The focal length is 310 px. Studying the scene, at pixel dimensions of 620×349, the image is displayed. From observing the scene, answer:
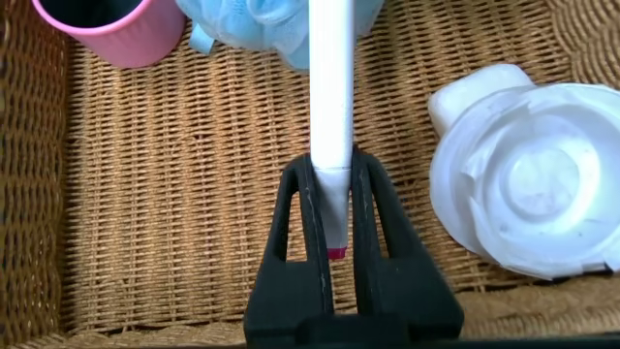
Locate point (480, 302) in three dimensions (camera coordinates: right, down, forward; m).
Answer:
(0.097, 0.071, 0.170)

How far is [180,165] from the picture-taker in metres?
0.235

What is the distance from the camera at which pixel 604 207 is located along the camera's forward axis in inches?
6.04

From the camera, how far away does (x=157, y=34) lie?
8.98 inches

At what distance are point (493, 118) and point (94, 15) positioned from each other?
289 mm

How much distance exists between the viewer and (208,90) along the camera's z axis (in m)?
0.245

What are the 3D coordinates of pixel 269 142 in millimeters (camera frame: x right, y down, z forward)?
(-25, -22, 231)

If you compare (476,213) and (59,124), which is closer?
(476,213)

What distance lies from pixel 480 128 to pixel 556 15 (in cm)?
13.3

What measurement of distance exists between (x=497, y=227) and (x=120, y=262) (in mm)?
244

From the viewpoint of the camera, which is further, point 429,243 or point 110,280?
point 110,280

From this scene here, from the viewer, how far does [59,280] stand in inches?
8.78

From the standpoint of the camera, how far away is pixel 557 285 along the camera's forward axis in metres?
0.177

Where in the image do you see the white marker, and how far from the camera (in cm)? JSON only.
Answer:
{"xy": [329, 86], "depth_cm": 11.0}

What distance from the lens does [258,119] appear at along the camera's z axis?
0.776 feet

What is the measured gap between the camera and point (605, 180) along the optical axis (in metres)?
0.153

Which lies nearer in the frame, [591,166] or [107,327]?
[591,166]

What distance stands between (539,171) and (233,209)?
185mm
